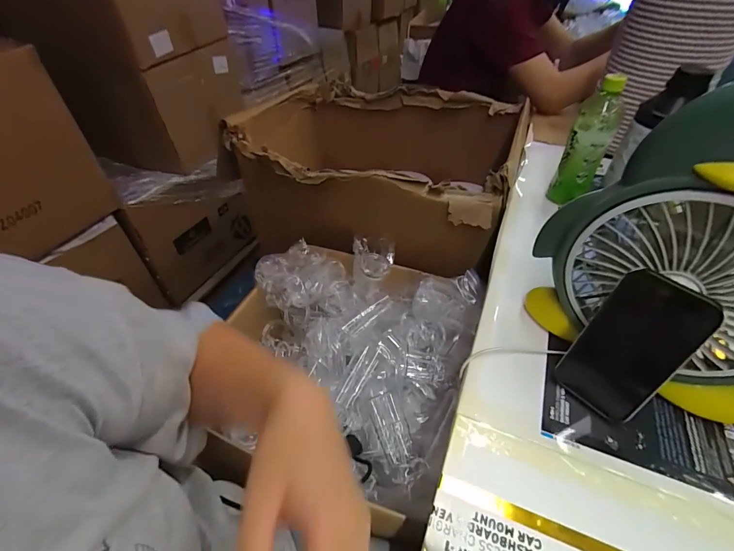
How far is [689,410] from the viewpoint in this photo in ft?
1.202

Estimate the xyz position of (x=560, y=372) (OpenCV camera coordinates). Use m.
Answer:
(0.214, 0.107, 0.397)

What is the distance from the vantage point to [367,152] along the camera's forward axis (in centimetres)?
117.2

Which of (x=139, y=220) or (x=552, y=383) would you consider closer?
(x=552, y=383)

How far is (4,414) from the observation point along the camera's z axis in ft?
0.497

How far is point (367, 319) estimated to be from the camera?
0.668 meters

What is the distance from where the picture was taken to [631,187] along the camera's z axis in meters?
0.326

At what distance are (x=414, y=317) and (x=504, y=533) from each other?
377 millimetres

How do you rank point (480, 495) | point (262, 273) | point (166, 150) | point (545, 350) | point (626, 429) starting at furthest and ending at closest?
point (166, 150)
point (262, 273)
point (545, 350)
point (626, 429)
point (480, 495)

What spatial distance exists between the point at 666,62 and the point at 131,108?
1337mm

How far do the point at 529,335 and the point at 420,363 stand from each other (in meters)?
0.195

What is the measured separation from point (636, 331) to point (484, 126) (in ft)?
2.389

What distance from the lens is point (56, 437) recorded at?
17.2cm

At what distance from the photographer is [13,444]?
15.5cm

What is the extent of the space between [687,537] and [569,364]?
0.523 ft

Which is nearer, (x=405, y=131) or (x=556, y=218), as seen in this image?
(x=556, y=218)

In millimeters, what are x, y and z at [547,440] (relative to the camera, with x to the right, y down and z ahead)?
(179, 163, 355)

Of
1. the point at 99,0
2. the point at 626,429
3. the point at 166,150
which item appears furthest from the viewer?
the point at 166,150

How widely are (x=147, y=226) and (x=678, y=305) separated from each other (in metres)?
1.276

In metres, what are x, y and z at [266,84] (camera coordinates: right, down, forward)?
(-0.439, -0.832, 1.562)

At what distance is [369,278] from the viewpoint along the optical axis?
0.684 metres

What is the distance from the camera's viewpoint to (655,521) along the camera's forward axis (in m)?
0.306

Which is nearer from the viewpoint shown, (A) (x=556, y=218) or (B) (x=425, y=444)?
(A) (x=556, y=218)
